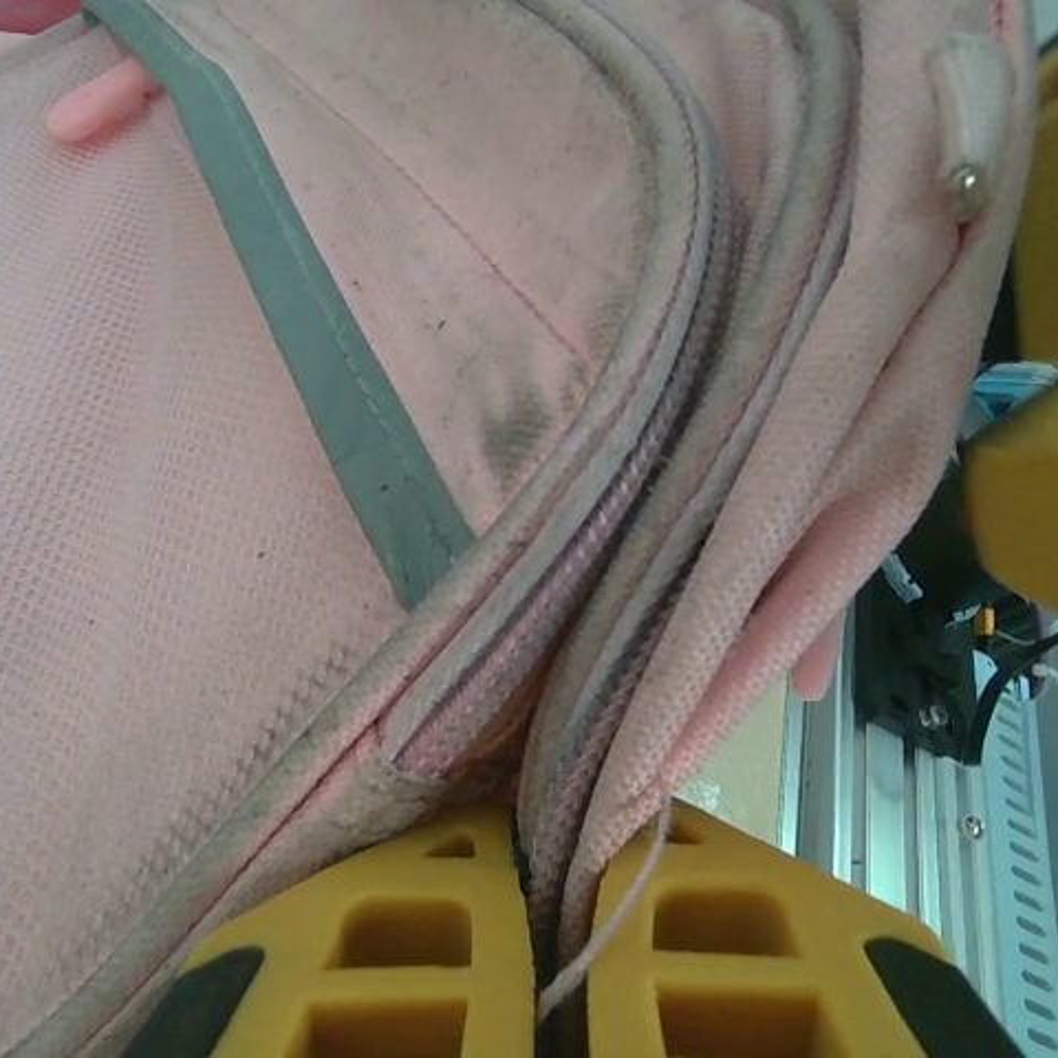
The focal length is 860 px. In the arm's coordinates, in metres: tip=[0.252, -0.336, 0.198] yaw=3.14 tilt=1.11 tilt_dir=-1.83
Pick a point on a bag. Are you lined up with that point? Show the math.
Bag: at (298, 505)
Going straight down, the gripper lands at: (553, 837)
Offset right in the picture ≈ -0.031 m
Offset up in the picture ≈ 0.047 m
Picture right, in the arm's axes = (cos(yaw), sin(yaw)) = (cos(3.14), sin(3.14)) = (-1.000, 0.002)
Picture up, in the arm's axes = (-sin(yaw), cos(yaw)) = (-0.002, -1.000)
Move = offset right * picture right + offset up * picture up = -0.031 * (-1.000, 0.002) + 0.047 * (-0.002, -1.000) = (0.031, -0.047) m
Goal = tip + move = (0.252, -0.336) + (0.031, -0.047) = (0.283, -0.383) m
Distance to move = sqrt(0.031^2 + (-0.047)^2) = 0.056 m
Lined up (within 0.02 m)? 0.056 >= 0.02, so no
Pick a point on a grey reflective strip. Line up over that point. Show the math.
Grey reflective strip: at (254, 192)
Going straight down, the gripper lands at: (553, 837)
Offset right in the picture ≈ -0.049 m
Offset up in the picture ≈ 0.105 m
Picture right, in the arm's axes = (cos(yaw), sin(yaw)) = (cos(3.14), sin(3.14)) = (-1.000, 0.002)
Picture up, in the arm's axes = (-sin(yaw), cos(yaw)) = (-0.002, -1.000)
Move = offset right * picture right + offset up * picture up = -0.049 * (-1.000, 0.002) + 0.105 * (-0.002, -1.000) = (0.049, -0.105) m
Goal = tip + move = (0.252, -0.336) + (0.049, -0.105) = (0.301, -0.441) m
Distance to move = sqrt(0.049^2 + (-0.105)^2) = 0.116 m
Lined up already (within 0.02 m)? 0.116 >= 0.02, so no
